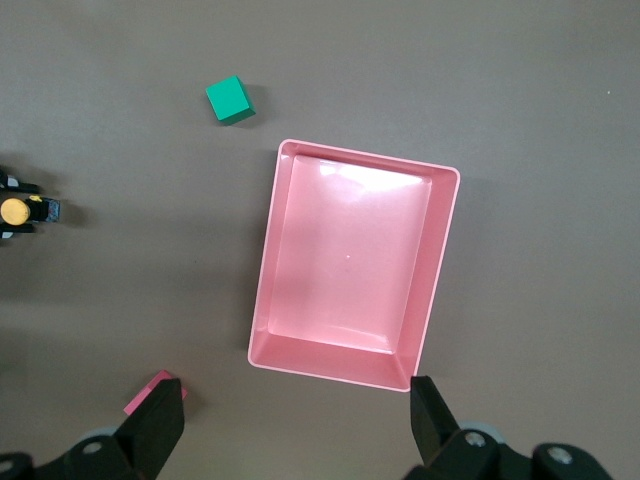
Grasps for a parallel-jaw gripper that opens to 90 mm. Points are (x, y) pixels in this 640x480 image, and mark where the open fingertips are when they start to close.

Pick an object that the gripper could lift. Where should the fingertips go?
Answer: [[211, 112], [255, 92]]

